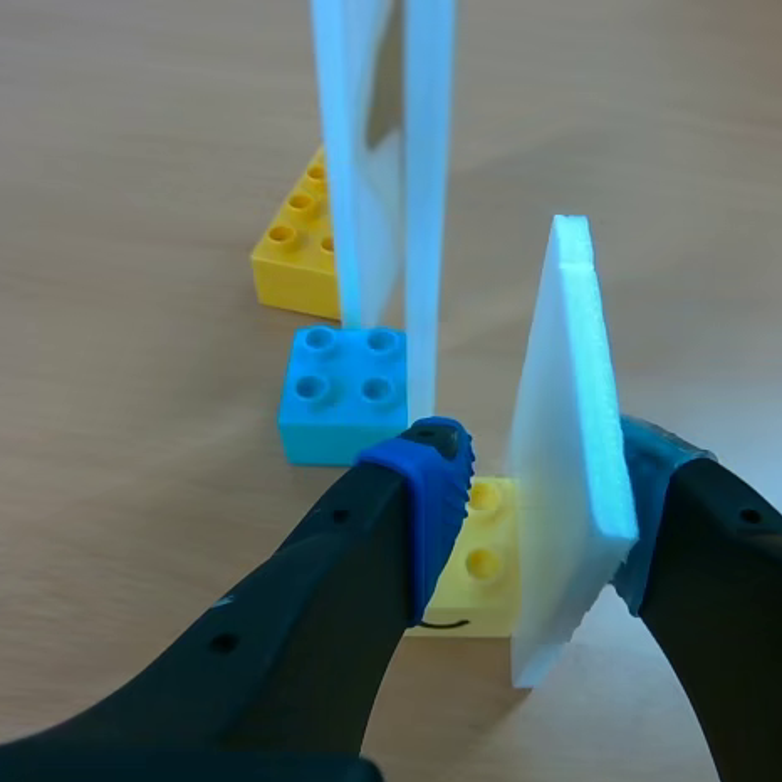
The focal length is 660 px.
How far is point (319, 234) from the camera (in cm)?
19.6
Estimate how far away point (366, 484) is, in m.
0.118
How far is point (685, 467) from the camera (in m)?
0.121
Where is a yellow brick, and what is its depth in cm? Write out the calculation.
Position in the image: (477, 594)
Opposite edges: (458, 636), (516, 502)
Span in pixels = √((516 - 458)² + (636 - 502)²) = 146 px
Actual span ≈ 3.2 cm
Depth = focal length × actual span / span in pixels = 660 × 3.2 / 146 = 14.5 cm
